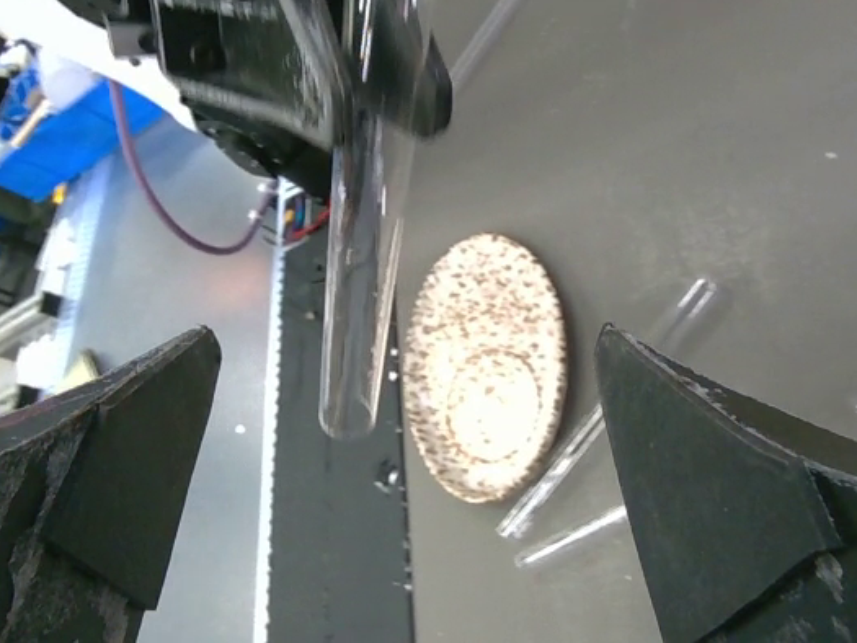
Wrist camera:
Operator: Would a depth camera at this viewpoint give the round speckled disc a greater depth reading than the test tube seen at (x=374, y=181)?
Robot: Yes
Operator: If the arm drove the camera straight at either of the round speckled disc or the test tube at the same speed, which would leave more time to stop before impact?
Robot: The round speckled disc
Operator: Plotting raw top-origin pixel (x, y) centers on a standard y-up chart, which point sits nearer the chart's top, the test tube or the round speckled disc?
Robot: The round speckled disc
